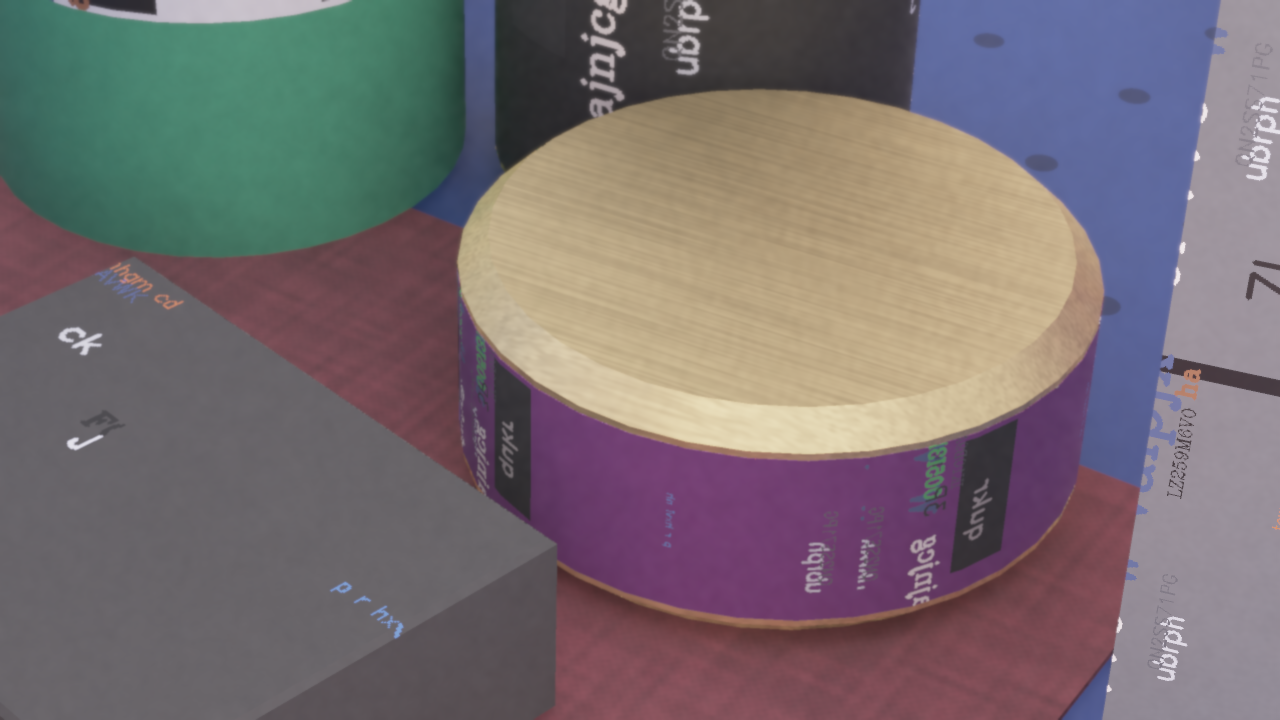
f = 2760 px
quick check: the spot at pixel (926, 73) or the can seen at (776, 356) closer to cam? Answer in a sentence.
=> The spot at pixel (926, 73) and the can seen at (776, 356) differ in depth, and the closer of them is the can seen at (776, 356).
What's the spatial distance between the spot at pixel (926, 73) and the can seen at (776, 356)? Answer in a sentence.
=> The actual distance between the spot at pixel (926, 73) and the can seen at (776, 356) is close to 146 mm.
Could you work out the distance between the spot at pixel (1186, 296) and the spot at pixel (394, 617)? Answer in a sentence.
=> The estimated distance from the spot at pixel (394, 617) to the spot at pixel (1186, 296) is 121 mm.
